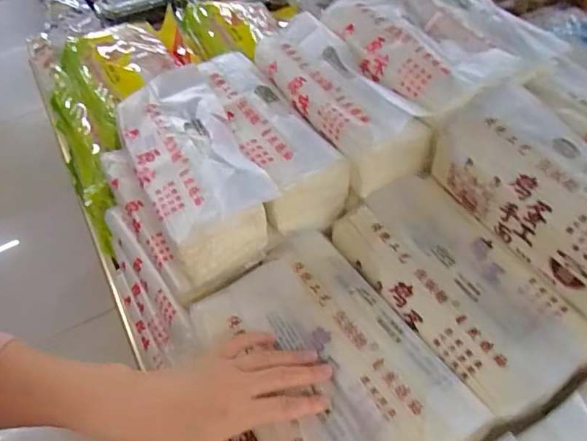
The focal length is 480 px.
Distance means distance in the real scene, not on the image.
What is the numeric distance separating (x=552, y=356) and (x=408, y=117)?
0.251 metres

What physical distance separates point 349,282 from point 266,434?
6.10 inches

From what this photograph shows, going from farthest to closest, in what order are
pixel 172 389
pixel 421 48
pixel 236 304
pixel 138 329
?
pixel 138 329 → pixel 421 48 → pixel 236 304 → pixel 172 389

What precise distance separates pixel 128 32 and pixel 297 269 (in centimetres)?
55.6

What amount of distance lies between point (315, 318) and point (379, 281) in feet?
0.244

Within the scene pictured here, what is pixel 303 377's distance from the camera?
391mm

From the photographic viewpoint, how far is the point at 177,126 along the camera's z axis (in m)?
0.537

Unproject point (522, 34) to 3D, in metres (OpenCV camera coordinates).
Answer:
(0.259, -0.210, 0.540)

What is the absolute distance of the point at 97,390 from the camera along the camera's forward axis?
35.0cm

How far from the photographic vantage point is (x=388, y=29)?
57.5 cm

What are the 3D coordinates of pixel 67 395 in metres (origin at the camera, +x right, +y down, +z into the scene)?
(-0.156, 0.121, 0.343)

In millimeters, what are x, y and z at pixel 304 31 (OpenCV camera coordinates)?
(14, -236, 610)

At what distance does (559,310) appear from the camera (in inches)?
16.30

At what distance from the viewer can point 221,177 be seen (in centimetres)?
47.5

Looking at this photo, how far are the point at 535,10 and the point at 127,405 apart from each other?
952 millimetres

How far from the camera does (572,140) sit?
45.1 centimetres

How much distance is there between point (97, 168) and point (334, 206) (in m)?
0.379

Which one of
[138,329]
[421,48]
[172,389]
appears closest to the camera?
[172,389]

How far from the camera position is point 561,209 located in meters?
0.401

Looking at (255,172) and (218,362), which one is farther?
(255,172)

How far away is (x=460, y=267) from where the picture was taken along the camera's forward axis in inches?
18.08

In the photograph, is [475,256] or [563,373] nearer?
[563,373]

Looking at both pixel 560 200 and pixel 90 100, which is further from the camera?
pixel 90 100
